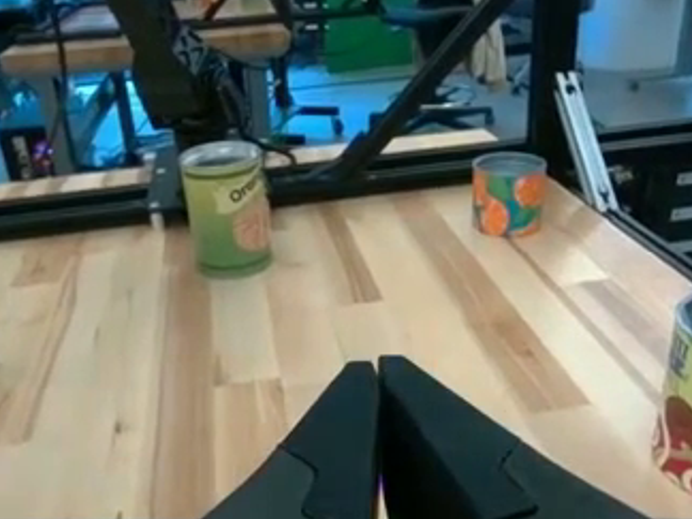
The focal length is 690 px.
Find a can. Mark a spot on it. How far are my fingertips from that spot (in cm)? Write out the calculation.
Where the fingertips would meet: at (372, 389), depth ≈ 11.0 cm
Can: at (223, 165), depth ≈ 56.5 cm
Ahead = object depth - fingertip depth = 56.5 - 11.0 = 45.5 cm
Right of the fingertips ≈ -8.0 cm
Down from the fingertips ≈ -10.3 cm
Total distance = √(ahead² + right² + down²) = √(45.5² + (-8.0)² + (-10.3)²) = 47.3 cm
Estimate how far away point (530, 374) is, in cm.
44.1
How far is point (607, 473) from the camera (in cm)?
36.1
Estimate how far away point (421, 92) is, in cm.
69.2
